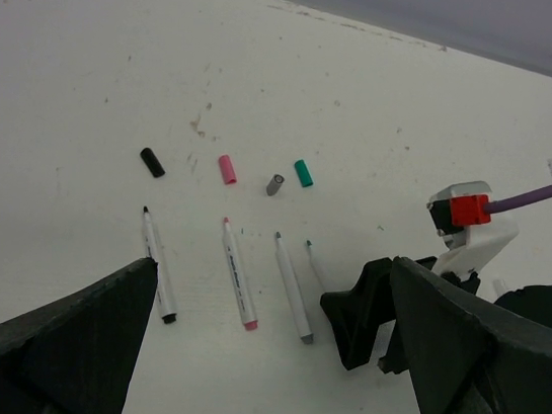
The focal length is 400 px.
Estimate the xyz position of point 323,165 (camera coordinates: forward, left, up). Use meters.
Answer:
(0.460, -0.056, 0.049)

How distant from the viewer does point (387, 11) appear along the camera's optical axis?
59.1cm

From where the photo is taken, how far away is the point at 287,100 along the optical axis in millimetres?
482

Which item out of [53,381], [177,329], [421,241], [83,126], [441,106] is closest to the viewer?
[53,381]

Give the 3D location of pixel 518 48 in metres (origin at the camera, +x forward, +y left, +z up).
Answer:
(0.644, -0.417, 0.274)

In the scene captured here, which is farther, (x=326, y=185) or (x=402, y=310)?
(x=326, y=185)

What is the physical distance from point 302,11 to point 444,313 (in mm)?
545

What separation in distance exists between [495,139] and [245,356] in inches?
18.18

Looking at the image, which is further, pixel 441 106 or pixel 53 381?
pixel 441 106

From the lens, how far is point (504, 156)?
0.55m

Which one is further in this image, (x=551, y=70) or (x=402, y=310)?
(x=551, y=70)

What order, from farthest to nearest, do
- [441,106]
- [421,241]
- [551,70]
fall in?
[551,70]
[441,106]
[421,241]

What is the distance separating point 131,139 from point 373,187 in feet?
0.90

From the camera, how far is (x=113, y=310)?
11.6 cm

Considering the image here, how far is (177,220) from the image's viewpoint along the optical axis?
1.290 ft

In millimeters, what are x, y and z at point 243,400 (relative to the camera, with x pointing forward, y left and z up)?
(348, 28, -168)

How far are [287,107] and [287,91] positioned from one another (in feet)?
0.08

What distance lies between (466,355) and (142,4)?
52.6 centimetres

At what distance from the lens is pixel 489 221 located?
24.3cm

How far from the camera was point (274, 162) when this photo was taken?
445 millimetres

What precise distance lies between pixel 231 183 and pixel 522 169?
42.1cm

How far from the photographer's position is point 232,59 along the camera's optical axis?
0.48 meters

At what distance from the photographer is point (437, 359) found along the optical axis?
3.98 inches
